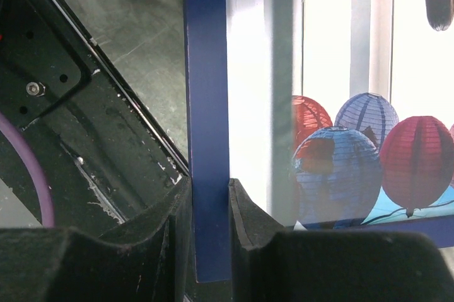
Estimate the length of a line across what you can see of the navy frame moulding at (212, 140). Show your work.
True span ~ 2.1 cm
Edges: (188, 141), (228, 140)
Span in pixels = sqrt((228 - 188)**2 + (141 - 140)**2) = 40 px
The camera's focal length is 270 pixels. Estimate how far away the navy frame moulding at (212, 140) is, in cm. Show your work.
Distance = focal length * true span / span in pixels = 270 * 2.1 / 40 = 14.2 cm
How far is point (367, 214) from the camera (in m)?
0.180
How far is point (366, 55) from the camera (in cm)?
16.4
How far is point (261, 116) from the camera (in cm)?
15.3
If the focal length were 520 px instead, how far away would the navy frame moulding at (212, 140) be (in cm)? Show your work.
Distance = focal length * true span / span in pixels = 520 * 2.1 / 40 = 27.3 cm
